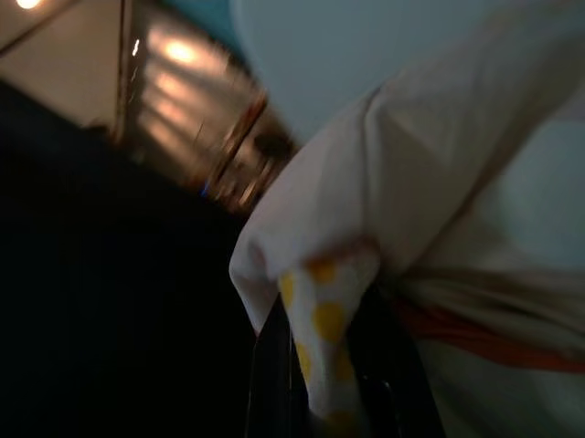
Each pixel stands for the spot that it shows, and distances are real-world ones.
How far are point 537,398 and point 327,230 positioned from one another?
6.5cm

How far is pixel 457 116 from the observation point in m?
0.09

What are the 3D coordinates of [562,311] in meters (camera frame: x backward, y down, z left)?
(-0.085, 0.022, -0.062)

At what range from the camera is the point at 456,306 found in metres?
0.10

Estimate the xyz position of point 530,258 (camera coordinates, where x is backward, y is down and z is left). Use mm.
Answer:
(-90, 11, -58)

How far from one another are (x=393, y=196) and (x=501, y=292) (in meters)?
0.04

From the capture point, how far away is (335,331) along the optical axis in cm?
6.5

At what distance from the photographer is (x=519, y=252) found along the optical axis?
0.09 metres

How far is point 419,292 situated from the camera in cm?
9.7

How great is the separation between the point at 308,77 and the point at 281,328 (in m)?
0.38

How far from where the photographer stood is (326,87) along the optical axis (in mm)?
403

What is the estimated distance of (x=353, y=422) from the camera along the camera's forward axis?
62 mm

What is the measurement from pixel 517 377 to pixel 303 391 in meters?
0.06

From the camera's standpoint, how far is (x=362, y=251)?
0.07m

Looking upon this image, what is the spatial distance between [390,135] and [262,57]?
15.67 inches

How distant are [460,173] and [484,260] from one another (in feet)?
0.08

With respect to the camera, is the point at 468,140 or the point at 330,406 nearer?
the point at 330,406

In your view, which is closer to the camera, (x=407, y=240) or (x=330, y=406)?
(x=330, y=406)

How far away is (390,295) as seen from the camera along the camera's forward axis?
0.10 meters

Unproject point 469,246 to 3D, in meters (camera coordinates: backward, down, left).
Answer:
(-0.096, 0.008, -0.046)

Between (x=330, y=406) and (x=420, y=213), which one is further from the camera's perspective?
(x=420, y=213)
